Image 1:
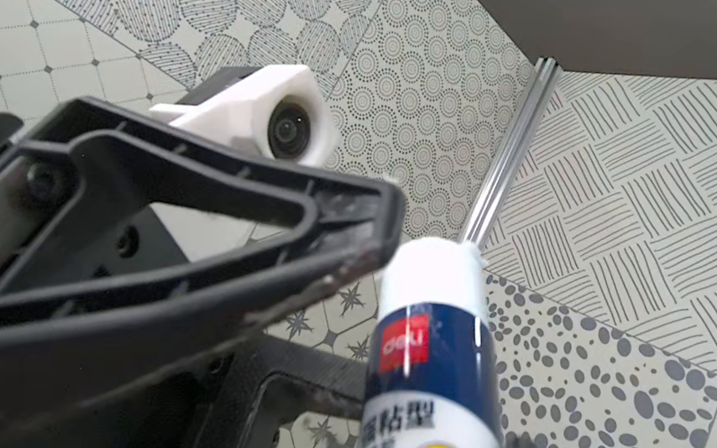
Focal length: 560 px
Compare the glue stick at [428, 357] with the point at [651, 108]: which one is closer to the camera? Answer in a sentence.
Between the glue stick at [428, 357] and the point at [651, 108], the one closer to the camera is the glue stick at [428, 357].

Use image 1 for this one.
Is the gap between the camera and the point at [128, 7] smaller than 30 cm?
no

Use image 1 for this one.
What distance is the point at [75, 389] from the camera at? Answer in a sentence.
The camera is separated from the point at [75, 389] by 8.6 cm.

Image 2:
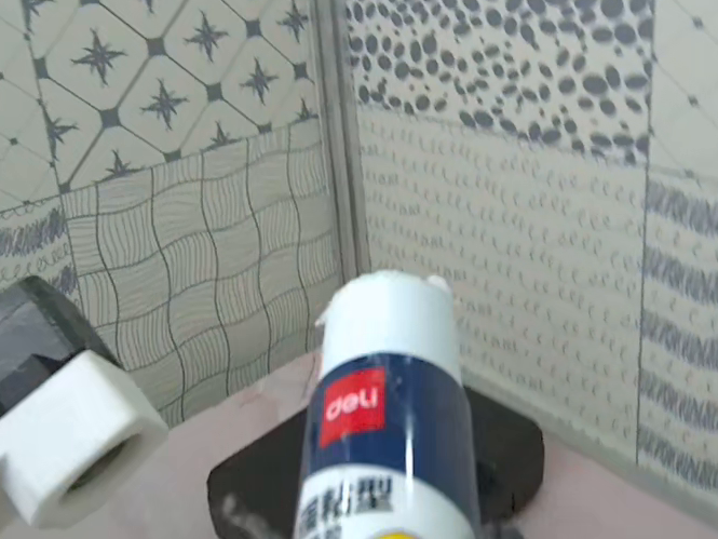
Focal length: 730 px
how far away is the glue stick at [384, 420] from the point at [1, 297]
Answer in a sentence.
In the real scene, the point at [1, 297] and the glue stick at [384, 420] are separated by 11.5 cm, point to point.

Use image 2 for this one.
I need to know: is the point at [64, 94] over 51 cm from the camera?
yes

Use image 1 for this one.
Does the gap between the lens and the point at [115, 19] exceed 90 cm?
no

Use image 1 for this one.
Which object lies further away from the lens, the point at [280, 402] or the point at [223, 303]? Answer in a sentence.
Given the point at [280, 402] and the point at [223, 303], the farther one from the lens is the point at [280, 402].

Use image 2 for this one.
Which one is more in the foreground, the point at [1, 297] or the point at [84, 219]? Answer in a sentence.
Of the point at [1, 297] and the point at [84, 219], the one in front from the camera's view is the point at [1, 297].

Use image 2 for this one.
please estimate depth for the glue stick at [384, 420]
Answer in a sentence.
The estimated depth of the glue stick at [384, 420] from the camera is 10.0 cm.

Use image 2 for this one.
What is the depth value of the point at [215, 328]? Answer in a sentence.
The camera sees the point at [215, 328] at a depth of 85.5 cm.

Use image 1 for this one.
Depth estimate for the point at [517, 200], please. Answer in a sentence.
By my estimate, the point at [517, 200] is 86.8 cm from the camera.

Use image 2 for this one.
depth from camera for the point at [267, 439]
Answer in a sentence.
Along the camera's viewing axis, the point at [267, 439] is 66.4 cm out.

